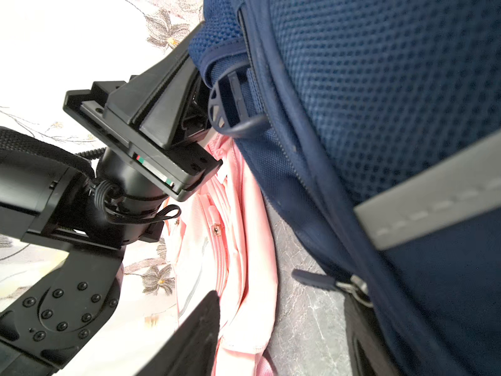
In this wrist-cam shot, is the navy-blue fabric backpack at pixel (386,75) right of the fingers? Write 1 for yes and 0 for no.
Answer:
1
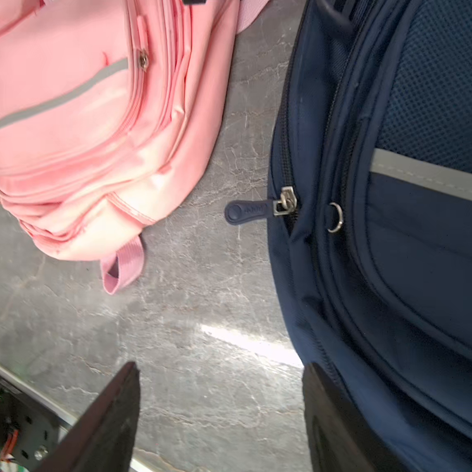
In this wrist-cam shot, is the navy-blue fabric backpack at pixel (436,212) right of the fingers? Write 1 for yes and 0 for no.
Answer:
1
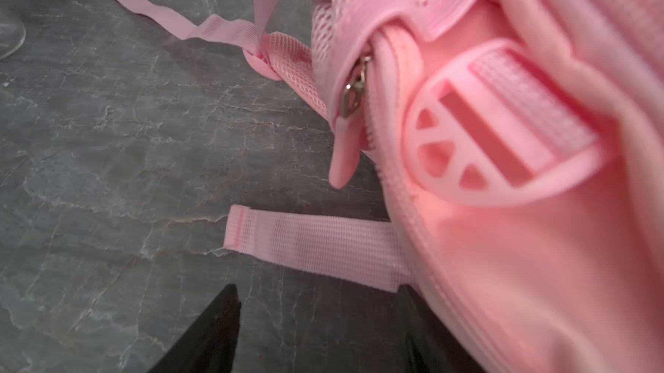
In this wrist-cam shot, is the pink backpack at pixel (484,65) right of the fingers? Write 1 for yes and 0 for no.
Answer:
1
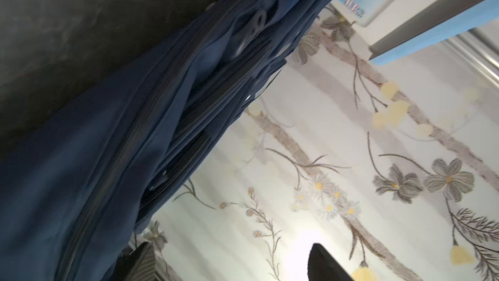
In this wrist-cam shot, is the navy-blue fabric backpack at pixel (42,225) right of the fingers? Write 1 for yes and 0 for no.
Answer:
0
